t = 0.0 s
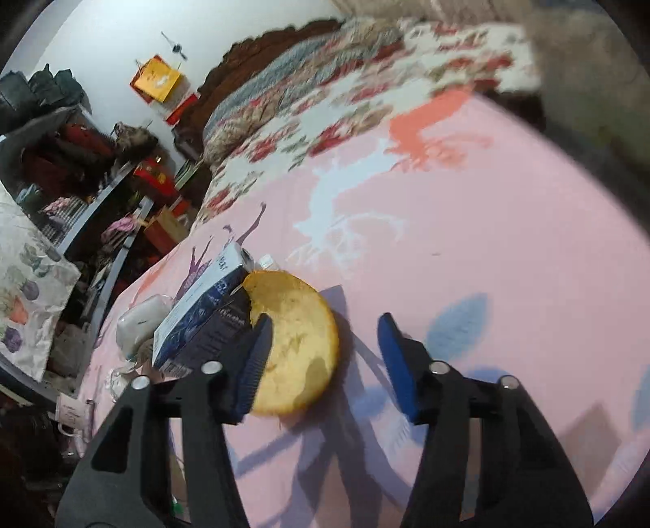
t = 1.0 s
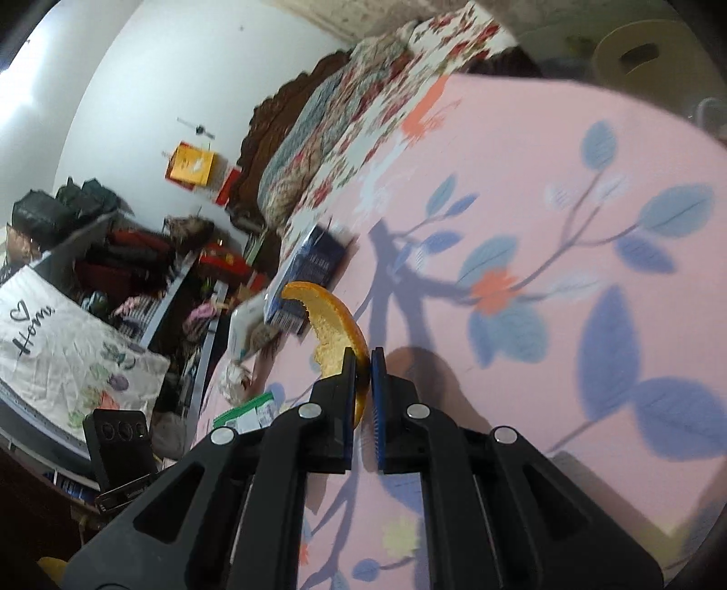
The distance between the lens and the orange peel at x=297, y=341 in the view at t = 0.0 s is 5.5 in.
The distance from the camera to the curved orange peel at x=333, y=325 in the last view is 5.4 in.
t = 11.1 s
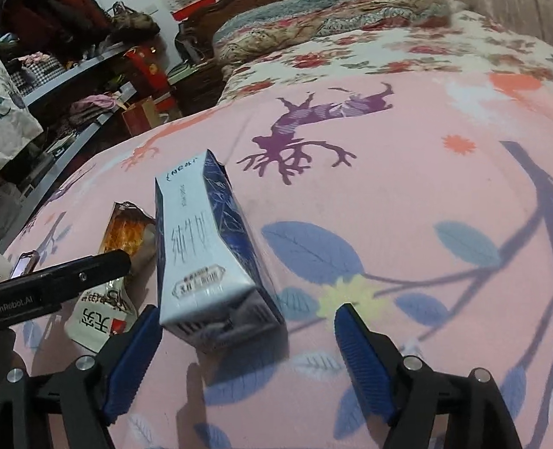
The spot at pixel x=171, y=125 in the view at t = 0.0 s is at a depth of 68.4 in.
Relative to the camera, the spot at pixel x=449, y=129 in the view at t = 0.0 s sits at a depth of 8.7 in.
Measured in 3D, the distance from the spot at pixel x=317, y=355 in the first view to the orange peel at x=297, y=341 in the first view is 0.6 in.
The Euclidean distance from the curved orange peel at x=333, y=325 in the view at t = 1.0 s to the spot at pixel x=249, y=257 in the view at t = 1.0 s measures 85.4 in.
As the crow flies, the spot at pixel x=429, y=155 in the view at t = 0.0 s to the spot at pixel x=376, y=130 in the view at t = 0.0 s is 5.1 in.
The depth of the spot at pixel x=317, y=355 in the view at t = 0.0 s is 5.2 in.
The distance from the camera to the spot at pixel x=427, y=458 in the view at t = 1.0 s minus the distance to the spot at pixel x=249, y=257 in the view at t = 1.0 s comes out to -80.0 in.
